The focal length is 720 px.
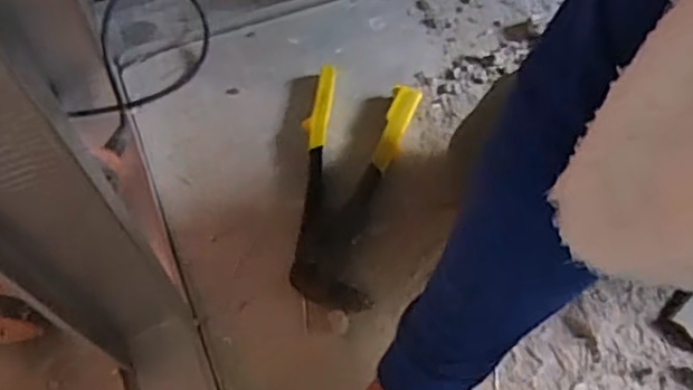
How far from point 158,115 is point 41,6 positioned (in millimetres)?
152

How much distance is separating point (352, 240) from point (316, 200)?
0.172ft

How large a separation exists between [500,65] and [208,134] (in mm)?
324

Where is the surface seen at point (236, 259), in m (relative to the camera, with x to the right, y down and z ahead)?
(-0.107, 0.063, 0.698)

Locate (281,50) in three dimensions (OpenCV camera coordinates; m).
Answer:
(-0.071, -0.157, 0.781)

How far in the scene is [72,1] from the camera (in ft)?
2.184

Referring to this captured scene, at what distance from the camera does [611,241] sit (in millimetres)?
333

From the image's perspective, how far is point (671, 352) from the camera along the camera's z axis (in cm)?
66.3

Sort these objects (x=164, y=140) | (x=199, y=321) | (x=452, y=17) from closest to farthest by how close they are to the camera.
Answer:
(x=199, y=321)
(x=164, y=140)
(x=452, y=17)

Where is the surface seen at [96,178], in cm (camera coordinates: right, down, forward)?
(-23.5, -1.6, 67.8)

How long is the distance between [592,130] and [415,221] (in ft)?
1.420

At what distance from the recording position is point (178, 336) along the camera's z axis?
66.2 cm

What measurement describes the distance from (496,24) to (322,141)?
259mm

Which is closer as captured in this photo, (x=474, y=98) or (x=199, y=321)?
(x=199, y=321)

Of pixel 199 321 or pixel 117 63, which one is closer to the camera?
pixel 199 321

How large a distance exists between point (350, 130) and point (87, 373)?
0.346 meters

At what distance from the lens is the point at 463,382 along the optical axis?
1.574 feet

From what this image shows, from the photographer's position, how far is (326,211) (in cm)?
68.9

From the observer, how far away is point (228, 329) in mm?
669

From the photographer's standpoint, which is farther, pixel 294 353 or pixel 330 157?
pixel 330 157

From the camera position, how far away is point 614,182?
313 mm

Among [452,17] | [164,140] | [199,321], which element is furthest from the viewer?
[452,17]

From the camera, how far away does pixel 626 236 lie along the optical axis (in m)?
0.324
